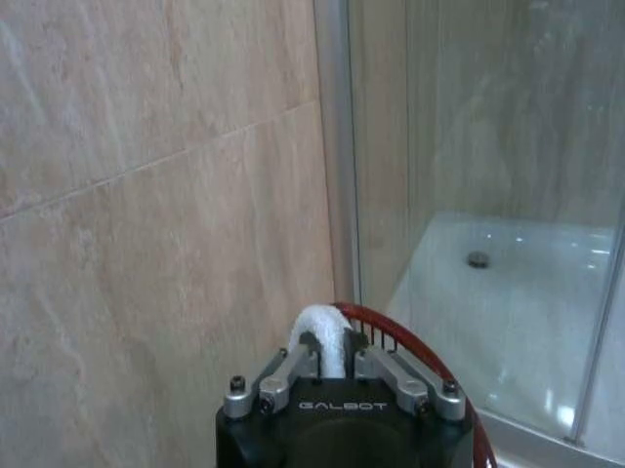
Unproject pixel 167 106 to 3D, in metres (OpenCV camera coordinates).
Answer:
(-0.126, -0.081, 0.263)

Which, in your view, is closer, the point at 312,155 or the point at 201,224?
the point at 201,224

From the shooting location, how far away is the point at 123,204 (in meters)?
0.243

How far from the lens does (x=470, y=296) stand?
467 mm

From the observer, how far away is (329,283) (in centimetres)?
53.2

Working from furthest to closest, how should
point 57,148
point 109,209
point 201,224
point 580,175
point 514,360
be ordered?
point 514,360 > point 580,175 > point 201,224 > point 109,209 > point 57,148

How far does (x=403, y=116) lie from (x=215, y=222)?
0.282 meters

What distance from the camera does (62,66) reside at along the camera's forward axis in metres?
0.202

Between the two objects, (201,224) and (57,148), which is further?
(201,224)

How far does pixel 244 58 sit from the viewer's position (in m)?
0.324

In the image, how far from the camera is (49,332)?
0.213 m

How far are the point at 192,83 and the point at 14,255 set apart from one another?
6.30 inches

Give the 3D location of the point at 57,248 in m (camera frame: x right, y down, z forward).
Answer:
(-0.176, 0.006, 0.211)

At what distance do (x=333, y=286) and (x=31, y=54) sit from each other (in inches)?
16.95

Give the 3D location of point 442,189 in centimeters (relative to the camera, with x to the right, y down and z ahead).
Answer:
(17.5, -5.0, 44.6)

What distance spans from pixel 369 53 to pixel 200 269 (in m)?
0.315

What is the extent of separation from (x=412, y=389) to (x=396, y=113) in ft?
1.245

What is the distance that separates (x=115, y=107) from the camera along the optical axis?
0.756 ft

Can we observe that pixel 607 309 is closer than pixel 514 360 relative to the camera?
Yes

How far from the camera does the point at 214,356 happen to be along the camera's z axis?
339 mm

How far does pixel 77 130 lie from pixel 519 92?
1.427ft

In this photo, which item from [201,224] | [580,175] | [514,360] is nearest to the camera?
[201,224]

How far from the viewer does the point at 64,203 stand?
212 mm
